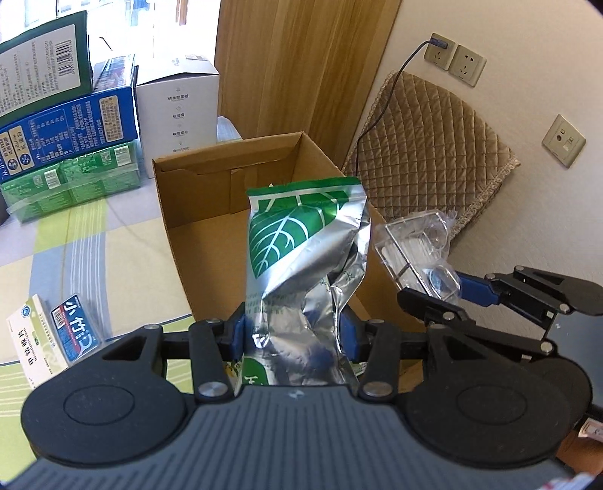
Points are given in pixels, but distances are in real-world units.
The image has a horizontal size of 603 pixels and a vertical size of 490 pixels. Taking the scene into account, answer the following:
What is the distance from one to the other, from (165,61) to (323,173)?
0.338m

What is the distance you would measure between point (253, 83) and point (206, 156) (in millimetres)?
377

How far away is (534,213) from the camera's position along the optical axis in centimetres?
46.9

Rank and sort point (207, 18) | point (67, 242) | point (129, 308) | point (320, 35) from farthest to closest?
point (320, 35), point (207, 18), point (67, 242), point (129, 308)

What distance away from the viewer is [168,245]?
0.376 metres

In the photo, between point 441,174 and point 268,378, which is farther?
point 441,174

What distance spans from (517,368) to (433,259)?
0.475 ft

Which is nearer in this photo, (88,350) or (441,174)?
(88,350)

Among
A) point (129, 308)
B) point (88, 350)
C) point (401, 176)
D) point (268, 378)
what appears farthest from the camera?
point (401, 176)

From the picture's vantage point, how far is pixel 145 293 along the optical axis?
1.067 feet

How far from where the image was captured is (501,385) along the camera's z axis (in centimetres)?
5.0

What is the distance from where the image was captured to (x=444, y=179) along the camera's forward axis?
0.602 m

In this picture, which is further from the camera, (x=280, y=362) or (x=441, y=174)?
(x=441, y=174)

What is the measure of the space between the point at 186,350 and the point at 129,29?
1.975m

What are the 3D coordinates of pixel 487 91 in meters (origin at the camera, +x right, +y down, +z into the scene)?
(0.449, -0.349, 0.475)

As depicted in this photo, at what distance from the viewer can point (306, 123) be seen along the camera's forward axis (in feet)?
2.554

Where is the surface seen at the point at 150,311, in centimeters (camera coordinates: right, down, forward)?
(-18.2, 8.9, 31.3)

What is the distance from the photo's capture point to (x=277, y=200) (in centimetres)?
15.2

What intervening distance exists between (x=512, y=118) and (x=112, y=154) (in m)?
0.790

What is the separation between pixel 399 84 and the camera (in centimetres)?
63.0

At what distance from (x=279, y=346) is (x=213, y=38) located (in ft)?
2.014

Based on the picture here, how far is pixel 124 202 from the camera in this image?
40.7cm

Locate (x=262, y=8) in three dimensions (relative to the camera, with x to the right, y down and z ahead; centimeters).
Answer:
(-7.0, -49.1, 44.2)
